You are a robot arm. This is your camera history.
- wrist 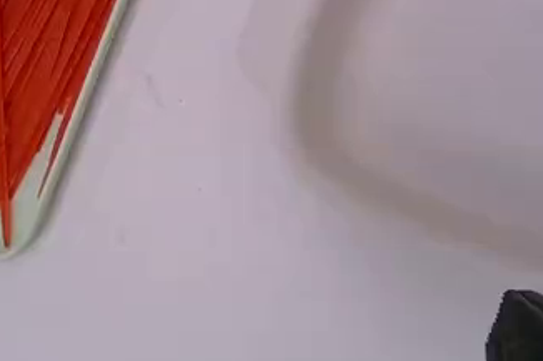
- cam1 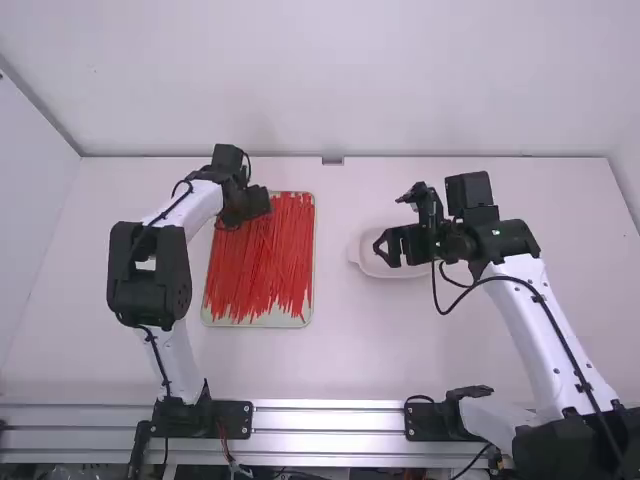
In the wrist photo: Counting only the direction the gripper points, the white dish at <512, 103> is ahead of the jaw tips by 0.193 meters.
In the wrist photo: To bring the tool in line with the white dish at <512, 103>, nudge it right.
